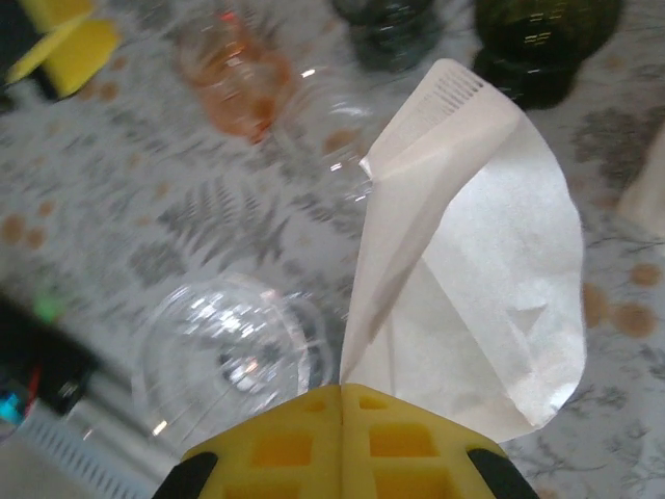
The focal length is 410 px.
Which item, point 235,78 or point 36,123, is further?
point 36,123

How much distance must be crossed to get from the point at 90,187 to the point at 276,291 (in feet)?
0.906

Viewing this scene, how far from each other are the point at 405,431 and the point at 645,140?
15.64 inches

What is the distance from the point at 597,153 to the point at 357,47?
253 millimetres

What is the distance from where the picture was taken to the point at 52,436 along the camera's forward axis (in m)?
0.448

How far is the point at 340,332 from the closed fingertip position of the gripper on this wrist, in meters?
0.297

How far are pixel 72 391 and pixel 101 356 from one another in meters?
0.045

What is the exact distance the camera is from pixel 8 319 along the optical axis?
1.490 feet

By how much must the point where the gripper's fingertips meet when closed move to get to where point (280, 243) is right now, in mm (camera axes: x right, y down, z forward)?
(-58, -41, 323)

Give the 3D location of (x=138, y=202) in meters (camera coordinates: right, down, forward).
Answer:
(-0.228, -0.054, 0.467)

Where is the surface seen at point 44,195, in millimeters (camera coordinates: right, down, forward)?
(-366, -67, 504)

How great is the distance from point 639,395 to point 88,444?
0.532m

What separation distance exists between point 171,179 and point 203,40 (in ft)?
0.562

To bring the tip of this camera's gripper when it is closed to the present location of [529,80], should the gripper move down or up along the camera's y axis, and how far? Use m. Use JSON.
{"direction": "up", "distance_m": 0.169}

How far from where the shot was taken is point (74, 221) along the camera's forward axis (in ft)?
1.594

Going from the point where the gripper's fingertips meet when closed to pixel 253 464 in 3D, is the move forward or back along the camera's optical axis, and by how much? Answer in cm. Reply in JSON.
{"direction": "back", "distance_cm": 3.1}

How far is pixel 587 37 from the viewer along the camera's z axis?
0.300 meters

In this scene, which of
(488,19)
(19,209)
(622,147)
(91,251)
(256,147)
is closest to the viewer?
(488,19)

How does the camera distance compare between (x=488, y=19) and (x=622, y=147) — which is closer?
(x=488, y=19)

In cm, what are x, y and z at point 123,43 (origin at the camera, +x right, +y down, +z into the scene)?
(-27.0, -26.2, 51.0)

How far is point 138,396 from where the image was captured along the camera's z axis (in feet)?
1.407

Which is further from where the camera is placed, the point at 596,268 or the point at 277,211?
the point at 277,211

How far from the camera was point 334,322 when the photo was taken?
390 mm

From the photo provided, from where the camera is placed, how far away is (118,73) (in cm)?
50.4

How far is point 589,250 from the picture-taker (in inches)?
13.58

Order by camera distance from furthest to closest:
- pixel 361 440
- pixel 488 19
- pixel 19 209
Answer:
pixel 19 209
pixel 488 19
pixel 361 440

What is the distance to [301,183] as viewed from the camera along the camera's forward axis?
42.0 cm
